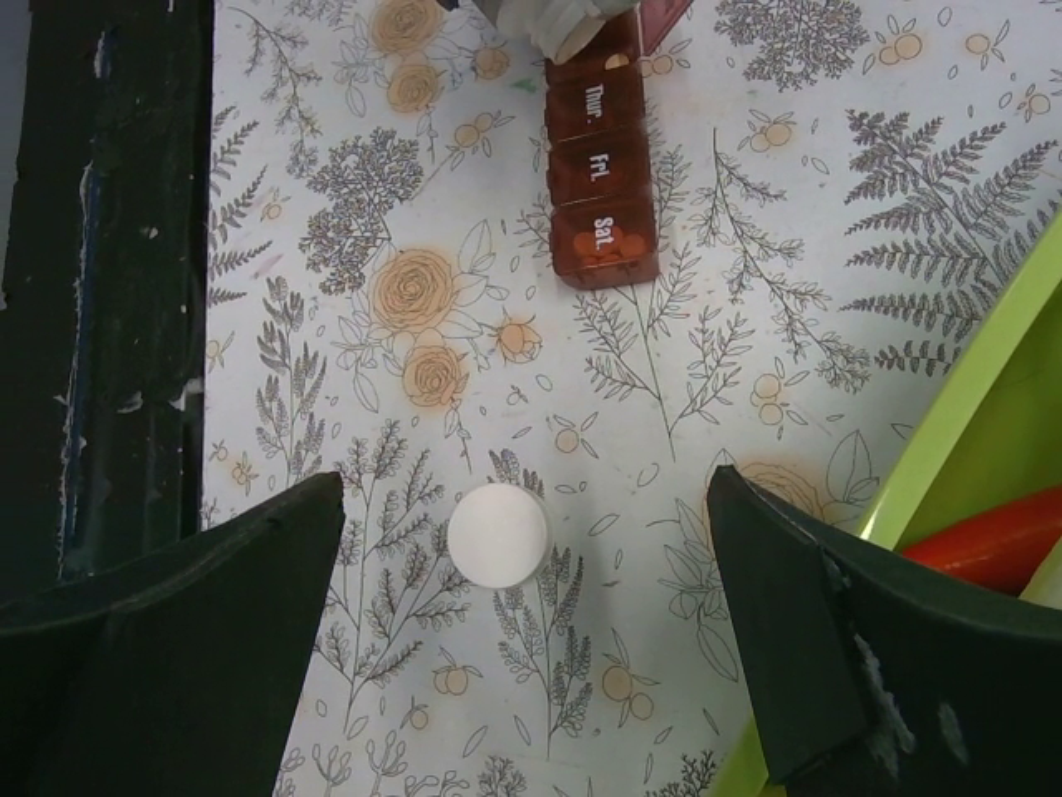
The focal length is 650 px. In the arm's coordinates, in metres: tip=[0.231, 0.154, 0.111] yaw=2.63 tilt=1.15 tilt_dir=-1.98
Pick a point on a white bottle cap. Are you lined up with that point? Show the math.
White bottle cap: at (498, 535)
Where the gripper would land, going straight down: (591, 525)
Offset right in the picture ≈ -0.033 m
Offset up in the picture ≈ -0.004 m
Picture right, in the arm's axes = (cos(yaw), sin(yaw)) = (cos(2.63), sin(2.63)) = (-0.872, 0.490)
Picture up, in the arm's axes = (-sin(yaw), cos(yaw)) = (-0.490, -0.872)
Move = offset right × picture right + offset up × picture up = -0.033 × (-0.872, 0.490) + (-0.004) × (-0.490, -0.872) = (0.031, -0.013) m
New position = tip + move = (0.231, 0.154) + (0.031, -0.013) = (0.262, 0.141) m
Distance to move = √(0.031² + (-0.013)²) = 0.034 m
Lined up (within 0.02 m)? 0.034 ≥ 0.02, so no
